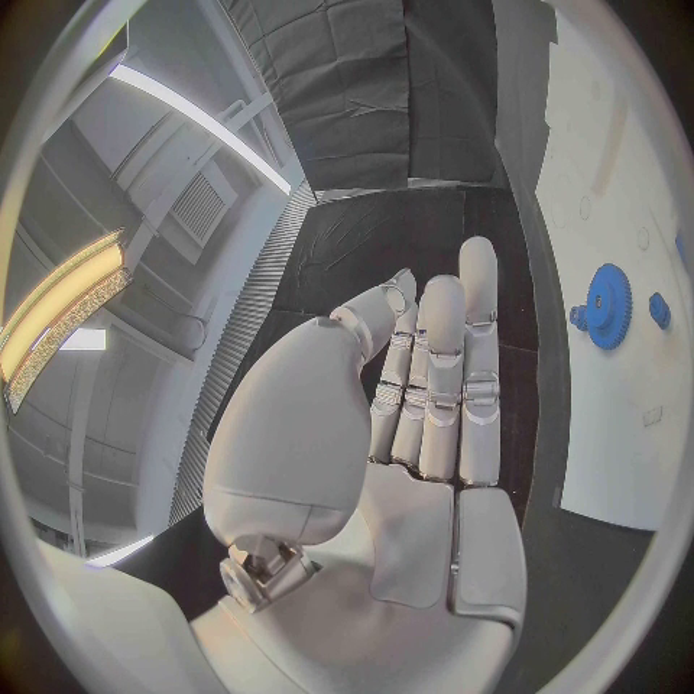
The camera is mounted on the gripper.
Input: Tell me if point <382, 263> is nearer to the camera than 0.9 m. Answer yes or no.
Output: No
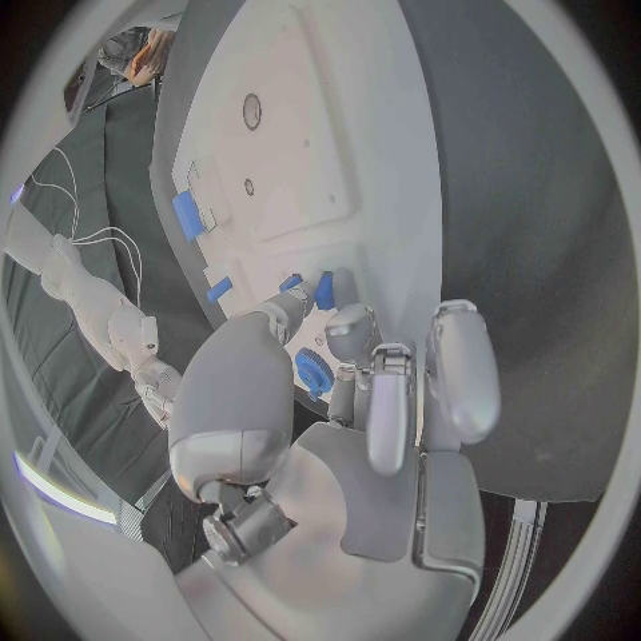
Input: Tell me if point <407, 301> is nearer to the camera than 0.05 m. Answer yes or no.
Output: No
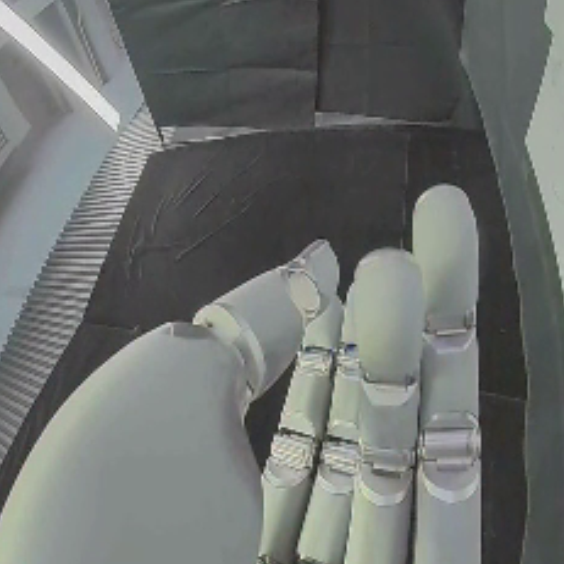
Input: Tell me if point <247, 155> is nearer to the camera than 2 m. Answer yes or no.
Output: Yes
